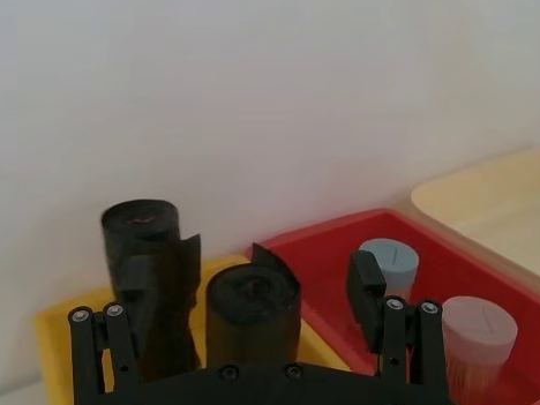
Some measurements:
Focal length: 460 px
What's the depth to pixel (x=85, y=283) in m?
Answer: 0.358 m, roughly.
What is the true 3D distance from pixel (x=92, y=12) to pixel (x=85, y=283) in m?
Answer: About 0.204 m, straight-line.
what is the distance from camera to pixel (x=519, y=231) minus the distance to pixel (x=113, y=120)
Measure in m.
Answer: It's 0.309 m farther away.
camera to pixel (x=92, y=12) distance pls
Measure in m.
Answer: Approximately 0.281 m.
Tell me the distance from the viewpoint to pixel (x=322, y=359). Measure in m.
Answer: The camera is 0.309 m from pixel (x=322, y=359).
